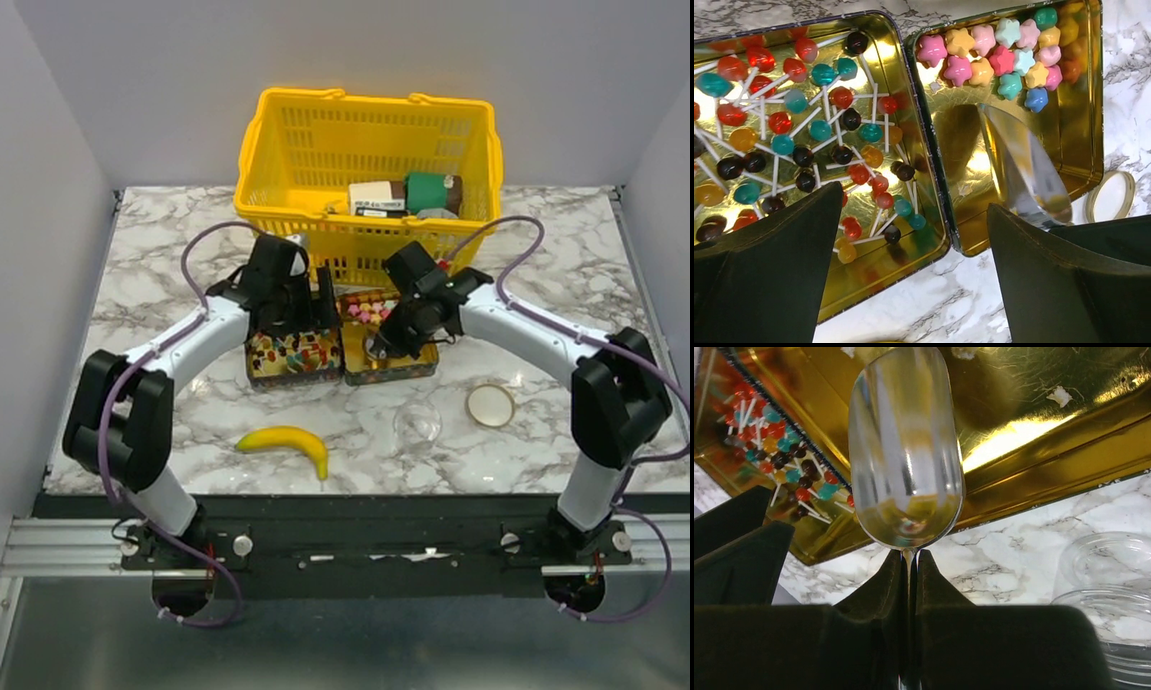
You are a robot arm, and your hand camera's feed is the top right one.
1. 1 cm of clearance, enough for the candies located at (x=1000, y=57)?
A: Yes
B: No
B
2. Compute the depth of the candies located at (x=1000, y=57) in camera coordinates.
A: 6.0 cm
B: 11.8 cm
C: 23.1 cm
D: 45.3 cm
C
